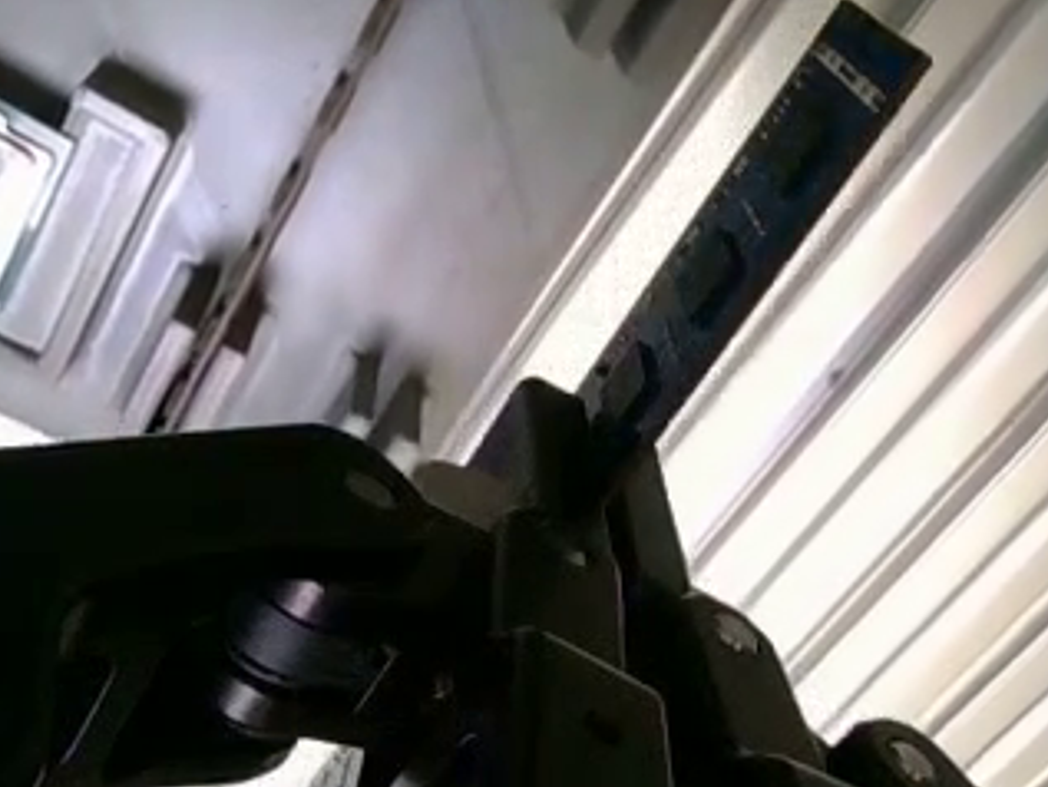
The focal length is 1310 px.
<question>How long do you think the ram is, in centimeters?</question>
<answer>5.2 centimetres</answer>
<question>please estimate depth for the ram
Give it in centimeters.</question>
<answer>12.6 centimetres</answer>
